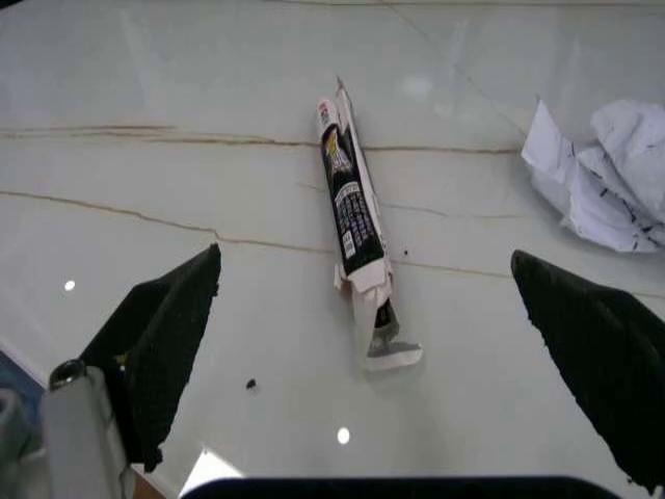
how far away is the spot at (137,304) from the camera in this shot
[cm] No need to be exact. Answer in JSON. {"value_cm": 9}
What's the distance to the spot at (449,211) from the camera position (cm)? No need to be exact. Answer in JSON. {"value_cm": 24}
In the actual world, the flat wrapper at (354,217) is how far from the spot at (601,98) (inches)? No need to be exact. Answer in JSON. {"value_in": 11}
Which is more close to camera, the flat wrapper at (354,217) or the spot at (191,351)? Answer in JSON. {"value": "spot at (191,351)"}
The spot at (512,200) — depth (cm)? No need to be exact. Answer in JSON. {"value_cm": 24}
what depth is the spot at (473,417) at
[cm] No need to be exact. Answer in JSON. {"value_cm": 16}
